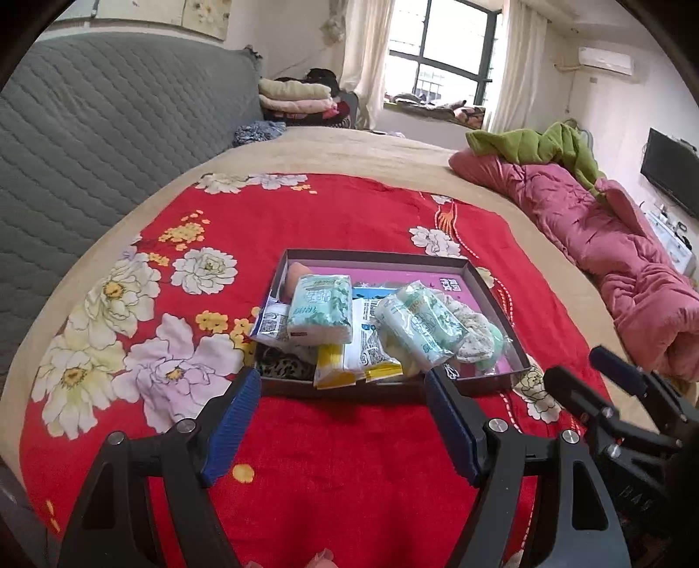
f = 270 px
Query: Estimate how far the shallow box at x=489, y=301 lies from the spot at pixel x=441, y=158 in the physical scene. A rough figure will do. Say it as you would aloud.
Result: forty-six inches
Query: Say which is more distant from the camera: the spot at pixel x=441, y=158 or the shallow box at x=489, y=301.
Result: the spot at pixel x=441, y=158
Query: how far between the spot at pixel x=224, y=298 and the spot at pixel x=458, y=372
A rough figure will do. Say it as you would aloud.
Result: eleven inches
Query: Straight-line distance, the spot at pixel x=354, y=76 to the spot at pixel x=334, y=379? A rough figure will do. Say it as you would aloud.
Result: one hundred six inches
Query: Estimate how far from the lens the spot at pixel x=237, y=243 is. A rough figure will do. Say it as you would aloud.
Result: seventeen inches
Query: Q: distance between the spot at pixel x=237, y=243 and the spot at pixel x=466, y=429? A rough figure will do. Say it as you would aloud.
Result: seventeen inches
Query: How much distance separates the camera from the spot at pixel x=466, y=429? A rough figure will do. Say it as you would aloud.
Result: three inches
